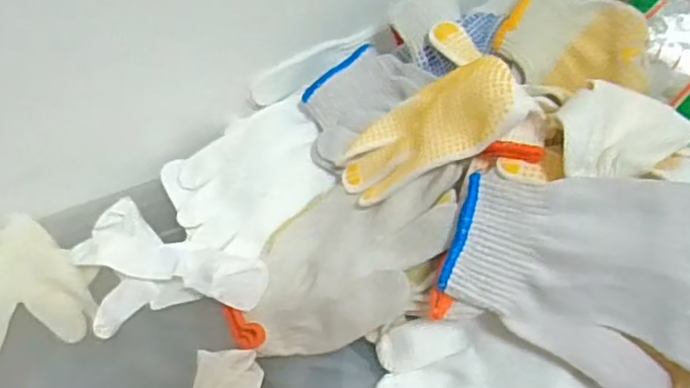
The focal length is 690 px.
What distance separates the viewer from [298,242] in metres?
0.542

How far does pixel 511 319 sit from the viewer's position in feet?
1.406

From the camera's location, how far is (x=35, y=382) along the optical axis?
562 mm

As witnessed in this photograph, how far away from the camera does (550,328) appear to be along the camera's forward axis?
0.420m

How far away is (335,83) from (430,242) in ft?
0.625

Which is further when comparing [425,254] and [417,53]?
[417,53]

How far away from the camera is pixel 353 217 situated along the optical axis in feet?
1.701

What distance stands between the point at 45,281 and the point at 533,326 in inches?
15.43

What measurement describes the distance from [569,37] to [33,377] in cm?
49.6

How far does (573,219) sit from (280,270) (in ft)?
0.757

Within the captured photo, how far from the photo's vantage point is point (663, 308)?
393 millimetres

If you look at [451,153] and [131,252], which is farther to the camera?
[131,252]

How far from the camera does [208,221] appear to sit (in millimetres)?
589

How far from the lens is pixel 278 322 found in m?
0.519

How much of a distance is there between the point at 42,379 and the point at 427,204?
334 mm

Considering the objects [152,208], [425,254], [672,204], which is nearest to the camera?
[672,204]

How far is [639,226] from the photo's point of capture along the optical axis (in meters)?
0.399

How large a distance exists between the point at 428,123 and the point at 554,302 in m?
0.156

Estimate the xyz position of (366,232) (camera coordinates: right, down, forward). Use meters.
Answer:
(0.016, 0.028, 0.499)

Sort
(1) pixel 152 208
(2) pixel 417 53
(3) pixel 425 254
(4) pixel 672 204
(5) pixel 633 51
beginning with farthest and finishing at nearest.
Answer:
(1) pixel 152 208 → (2) pixel 417 53 → (5) pixel 633 51 → (3) pixel 425 254 → (4) pixel 672 204

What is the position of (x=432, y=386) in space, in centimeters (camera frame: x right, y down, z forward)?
(6.1, 13.2, 47.6)

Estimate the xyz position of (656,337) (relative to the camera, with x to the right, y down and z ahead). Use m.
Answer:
(0.182, 0.084, 0.397)
